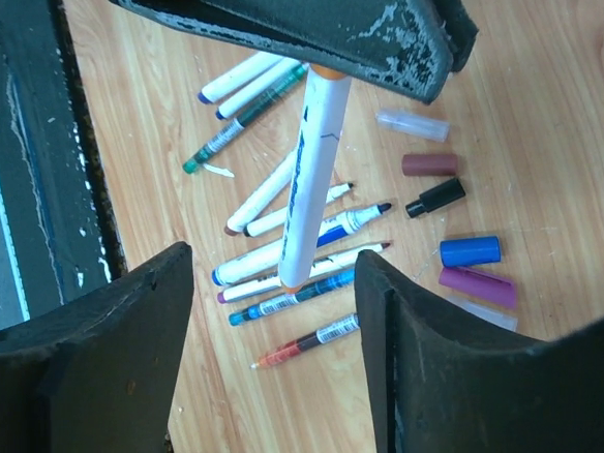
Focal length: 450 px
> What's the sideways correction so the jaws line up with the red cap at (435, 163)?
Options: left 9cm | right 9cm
right 9cm
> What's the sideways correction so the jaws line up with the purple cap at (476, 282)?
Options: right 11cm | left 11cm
right 11cm
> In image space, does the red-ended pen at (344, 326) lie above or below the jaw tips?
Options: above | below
below
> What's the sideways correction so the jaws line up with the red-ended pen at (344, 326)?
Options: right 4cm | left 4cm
right 4cm
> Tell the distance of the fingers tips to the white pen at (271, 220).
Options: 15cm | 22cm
15cm
